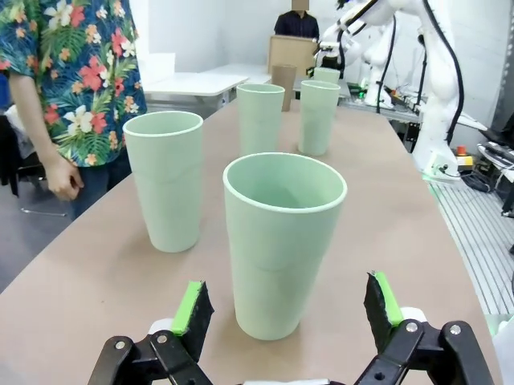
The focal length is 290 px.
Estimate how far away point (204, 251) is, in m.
0.365
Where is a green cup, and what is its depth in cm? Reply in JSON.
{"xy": [283, 241], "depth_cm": 18.0}
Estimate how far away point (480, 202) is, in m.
0.822
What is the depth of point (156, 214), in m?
0.321
